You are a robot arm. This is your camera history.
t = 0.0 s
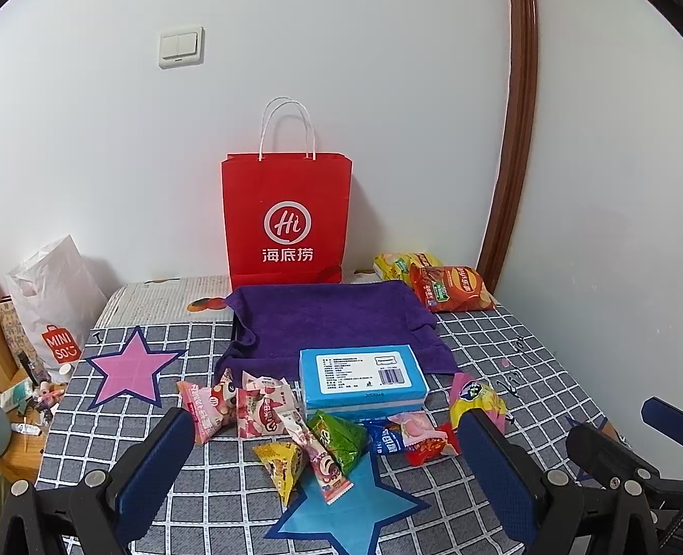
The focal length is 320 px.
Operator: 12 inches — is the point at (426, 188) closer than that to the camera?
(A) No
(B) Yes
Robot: A
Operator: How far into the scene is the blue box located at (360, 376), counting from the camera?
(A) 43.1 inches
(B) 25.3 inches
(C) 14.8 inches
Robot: C
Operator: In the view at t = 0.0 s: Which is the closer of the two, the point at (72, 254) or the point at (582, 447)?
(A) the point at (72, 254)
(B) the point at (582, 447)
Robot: B
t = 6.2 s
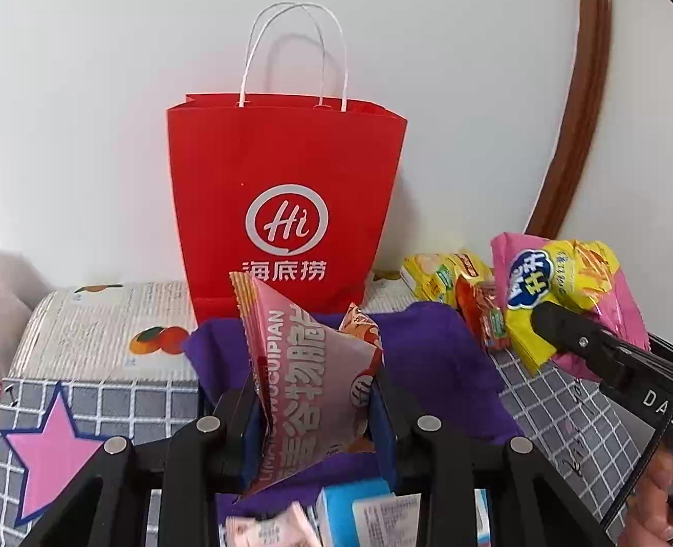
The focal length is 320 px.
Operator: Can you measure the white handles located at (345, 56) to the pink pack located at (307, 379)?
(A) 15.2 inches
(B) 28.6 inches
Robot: A
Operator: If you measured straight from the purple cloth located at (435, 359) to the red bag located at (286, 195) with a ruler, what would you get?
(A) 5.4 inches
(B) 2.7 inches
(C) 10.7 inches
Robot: C
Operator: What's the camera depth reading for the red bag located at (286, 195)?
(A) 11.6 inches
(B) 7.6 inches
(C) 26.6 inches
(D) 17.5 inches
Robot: A
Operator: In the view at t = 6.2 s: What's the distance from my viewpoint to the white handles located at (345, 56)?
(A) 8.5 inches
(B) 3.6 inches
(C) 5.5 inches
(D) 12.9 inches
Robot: D
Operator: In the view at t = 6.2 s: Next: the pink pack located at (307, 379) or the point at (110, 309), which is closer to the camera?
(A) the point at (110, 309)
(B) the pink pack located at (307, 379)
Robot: B
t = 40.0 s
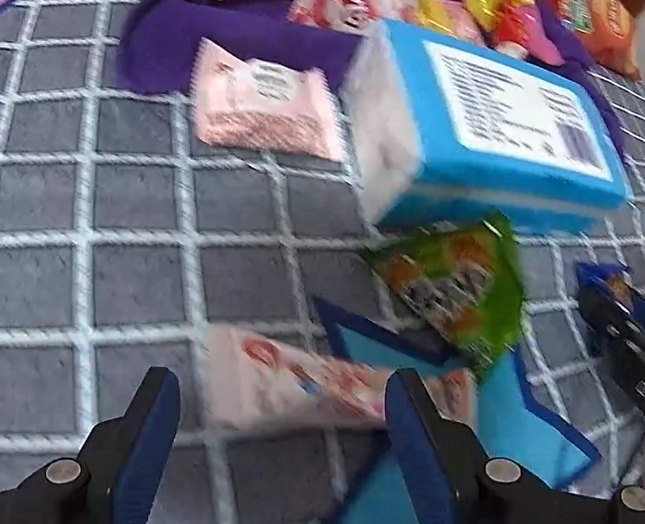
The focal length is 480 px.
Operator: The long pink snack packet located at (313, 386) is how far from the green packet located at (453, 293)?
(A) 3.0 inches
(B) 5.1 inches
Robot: A
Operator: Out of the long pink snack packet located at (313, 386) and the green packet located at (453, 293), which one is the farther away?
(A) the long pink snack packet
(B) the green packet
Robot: B
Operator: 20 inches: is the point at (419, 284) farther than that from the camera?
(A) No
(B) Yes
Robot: A
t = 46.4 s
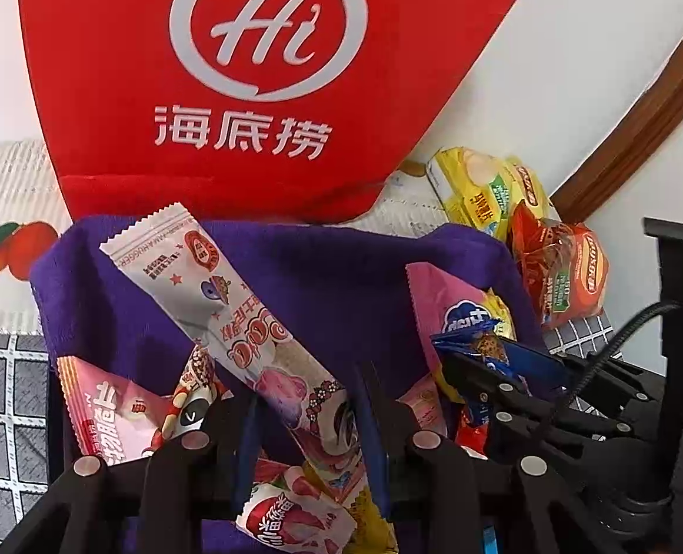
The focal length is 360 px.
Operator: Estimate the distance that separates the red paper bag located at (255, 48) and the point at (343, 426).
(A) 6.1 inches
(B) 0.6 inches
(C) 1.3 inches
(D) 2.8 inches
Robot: A
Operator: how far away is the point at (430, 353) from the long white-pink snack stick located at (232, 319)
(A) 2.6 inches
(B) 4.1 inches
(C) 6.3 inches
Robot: C
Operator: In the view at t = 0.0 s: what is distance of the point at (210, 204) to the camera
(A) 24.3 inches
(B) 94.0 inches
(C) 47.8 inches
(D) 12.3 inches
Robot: A
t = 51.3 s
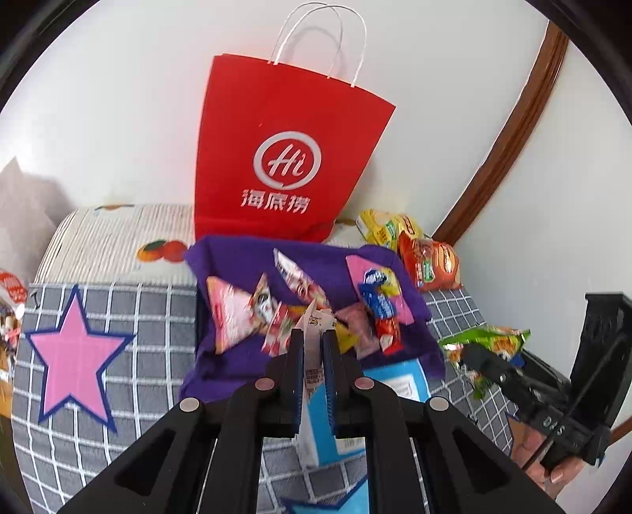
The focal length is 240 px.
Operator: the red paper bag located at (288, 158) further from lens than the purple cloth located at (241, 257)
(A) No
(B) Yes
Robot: A
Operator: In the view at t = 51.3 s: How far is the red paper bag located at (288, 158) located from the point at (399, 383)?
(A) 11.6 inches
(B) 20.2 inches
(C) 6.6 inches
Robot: A
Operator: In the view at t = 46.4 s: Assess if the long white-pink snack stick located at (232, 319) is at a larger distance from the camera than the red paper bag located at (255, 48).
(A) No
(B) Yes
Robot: A
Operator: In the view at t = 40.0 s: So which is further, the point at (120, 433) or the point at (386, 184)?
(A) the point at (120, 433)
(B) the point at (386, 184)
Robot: B
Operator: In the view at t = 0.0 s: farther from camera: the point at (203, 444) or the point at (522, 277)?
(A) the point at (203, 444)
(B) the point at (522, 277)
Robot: B
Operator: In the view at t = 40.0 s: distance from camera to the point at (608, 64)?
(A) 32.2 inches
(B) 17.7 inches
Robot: B
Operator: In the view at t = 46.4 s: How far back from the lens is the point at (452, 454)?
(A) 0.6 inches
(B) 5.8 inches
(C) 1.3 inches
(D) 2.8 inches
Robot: D
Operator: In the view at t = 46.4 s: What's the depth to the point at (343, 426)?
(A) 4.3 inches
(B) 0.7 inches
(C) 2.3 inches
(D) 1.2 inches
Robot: A
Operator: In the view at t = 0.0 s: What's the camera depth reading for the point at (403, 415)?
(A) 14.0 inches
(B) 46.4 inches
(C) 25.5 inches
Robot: A
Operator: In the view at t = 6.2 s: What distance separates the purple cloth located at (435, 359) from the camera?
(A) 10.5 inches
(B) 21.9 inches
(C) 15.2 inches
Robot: C
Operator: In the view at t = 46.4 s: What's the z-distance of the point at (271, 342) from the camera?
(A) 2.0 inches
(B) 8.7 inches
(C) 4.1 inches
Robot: C
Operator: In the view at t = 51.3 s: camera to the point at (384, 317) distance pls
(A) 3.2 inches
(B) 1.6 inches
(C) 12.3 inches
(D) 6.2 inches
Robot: C
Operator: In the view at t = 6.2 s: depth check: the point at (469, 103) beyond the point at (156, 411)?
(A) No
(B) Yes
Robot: B
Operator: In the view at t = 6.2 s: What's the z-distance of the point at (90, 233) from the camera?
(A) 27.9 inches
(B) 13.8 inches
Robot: B
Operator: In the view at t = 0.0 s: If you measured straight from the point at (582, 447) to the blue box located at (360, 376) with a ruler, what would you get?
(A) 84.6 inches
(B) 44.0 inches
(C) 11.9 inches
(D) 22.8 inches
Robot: C
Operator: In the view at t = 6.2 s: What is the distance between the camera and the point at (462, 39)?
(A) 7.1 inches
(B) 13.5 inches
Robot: B
